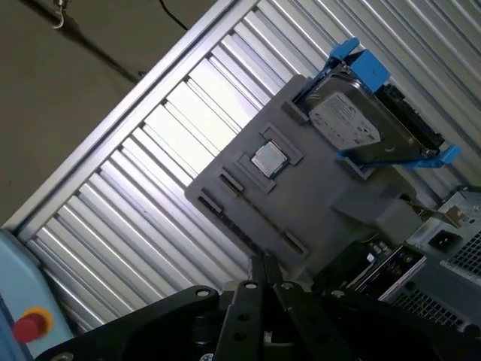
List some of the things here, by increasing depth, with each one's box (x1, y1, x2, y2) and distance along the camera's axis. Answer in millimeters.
- hard drive in blue bracket: [293, 38, 459, 168], 241 mm
- metal power supply unit: [313, 188, 481, 337], 295 mm
- red emergency stop button: [13, 313, 47, 343], 330 mm
- silver CPU processor: [251, 141, 288, 178], 352 mm

